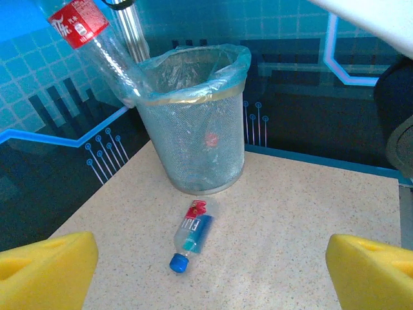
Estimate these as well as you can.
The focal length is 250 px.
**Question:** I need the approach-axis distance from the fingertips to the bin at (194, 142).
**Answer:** Approx. 40.7 cm.

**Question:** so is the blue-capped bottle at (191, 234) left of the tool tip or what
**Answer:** yes

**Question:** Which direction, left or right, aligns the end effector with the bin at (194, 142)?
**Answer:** My answer: left.

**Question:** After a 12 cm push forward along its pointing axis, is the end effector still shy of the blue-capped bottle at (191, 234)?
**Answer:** yes

